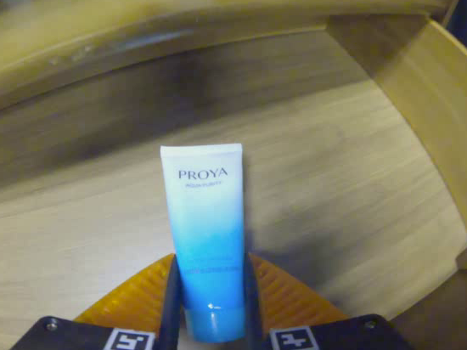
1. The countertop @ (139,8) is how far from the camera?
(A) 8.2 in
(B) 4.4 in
(B)
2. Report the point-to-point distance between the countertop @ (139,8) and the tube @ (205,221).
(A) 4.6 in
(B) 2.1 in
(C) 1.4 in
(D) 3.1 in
(A)
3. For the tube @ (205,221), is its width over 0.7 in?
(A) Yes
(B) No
(A)
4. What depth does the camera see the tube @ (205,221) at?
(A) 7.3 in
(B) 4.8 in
(B)
